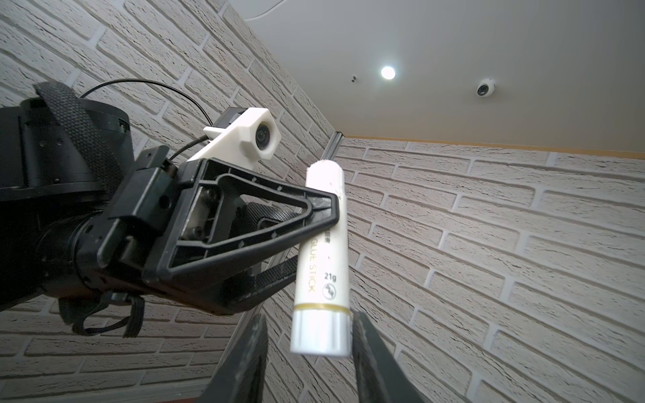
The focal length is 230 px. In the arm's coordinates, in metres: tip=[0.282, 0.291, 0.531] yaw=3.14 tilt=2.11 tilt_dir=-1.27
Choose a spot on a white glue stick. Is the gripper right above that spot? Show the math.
White glue stick: at (321, 326)
Where the gripper would land: (312, 326)
Error right in the picture ≈ 0.002 m
Error up in the picture ≈ -0.007 m
Picture right, in the arm's axes = (cos(yaw), sin(yaw)) = (cos(3.14), sin(3.14)) = (-1.000, 0.002)
Picture up, in the arm's axes = (-sin(yaw), cos(yaw)) = (-0.002, -1.000)
Move = error right × picture right + error up × picture up = 0.002 × (-1.000, 0.002) + (-0.007) × (-0.002, -1.000) = (-0.002, 0.007) m
Target = tip + move = (0.282, 0.291) + (-0.002, 0.007) = (0.280, 0.298) m
Distance to move = √((-0.002)² + 0.007²) = 0.007 m
Lined up (within 0.02 m)? 0.007 < 0.02, so yes
